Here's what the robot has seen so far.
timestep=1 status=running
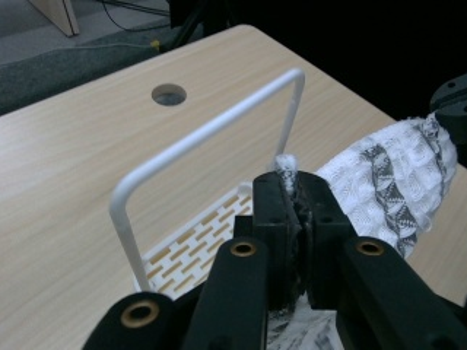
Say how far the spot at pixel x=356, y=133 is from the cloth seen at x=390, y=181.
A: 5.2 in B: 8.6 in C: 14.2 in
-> C
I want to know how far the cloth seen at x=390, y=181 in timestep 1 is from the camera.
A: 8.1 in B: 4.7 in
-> B
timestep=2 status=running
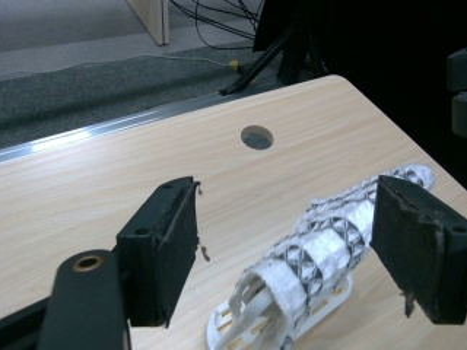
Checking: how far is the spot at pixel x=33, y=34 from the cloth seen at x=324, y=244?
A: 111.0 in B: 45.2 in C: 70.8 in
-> C
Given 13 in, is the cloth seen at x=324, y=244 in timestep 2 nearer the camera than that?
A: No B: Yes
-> B
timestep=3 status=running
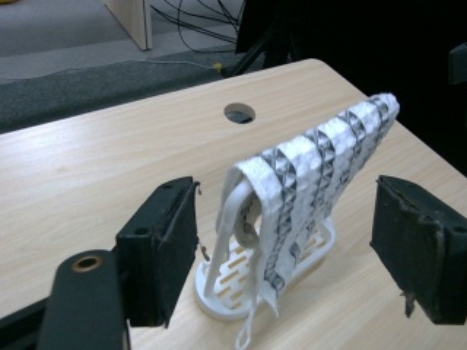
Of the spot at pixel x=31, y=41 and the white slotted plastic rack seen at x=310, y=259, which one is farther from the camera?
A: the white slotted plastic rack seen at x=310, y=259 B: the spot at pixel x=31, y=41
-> B
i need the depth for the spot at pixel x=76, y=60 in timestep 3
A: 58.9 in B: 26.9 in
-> A
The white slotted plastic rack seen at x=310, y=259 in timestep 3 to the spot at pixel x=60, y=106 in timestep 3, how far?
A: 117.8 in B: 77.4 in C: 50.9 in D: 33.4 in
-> C
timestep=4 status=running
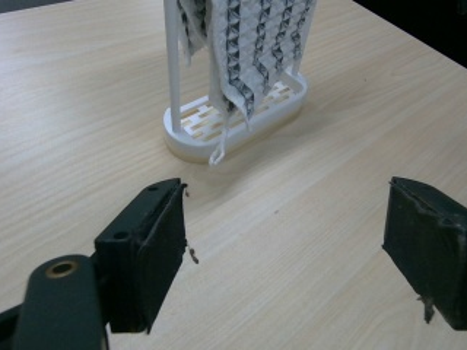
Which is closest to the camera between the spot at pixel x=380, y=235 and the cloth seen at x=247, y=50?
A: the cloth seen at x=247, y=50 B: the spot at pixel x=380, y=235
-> A
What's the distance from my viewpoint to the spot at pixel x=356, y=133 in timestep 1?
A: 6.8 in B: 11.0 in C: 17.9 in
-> C
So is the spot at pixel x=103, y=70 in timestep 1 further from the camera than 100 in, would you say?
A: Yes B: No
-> B
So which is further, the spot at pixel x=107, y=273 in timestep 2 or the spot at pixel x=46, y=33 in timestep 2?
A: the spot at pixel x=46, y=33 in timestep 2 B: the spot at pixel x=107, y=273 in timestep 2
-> A
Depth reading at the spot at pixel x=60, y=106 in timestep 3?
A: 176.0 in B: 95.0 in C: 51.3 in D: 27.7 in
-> C
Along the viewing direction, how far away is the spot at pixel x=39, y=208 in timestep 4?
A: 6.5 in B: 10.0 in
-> B
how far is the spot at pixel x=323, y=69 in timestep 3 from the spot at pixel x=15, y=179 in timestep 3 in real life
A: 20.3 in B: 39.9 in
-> A
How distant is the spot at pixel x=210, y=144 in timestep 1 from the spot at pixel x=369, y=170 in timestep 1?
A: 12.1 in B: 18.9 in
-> A
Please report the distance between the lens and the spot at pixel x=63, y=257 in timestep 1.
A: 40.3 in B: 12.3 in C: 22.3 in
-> B
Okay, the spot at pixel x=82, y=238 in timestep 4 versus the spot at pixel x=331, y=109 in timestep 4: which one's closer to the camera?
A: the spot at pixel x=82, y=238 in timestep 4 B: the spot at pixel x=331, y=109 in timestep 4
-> A
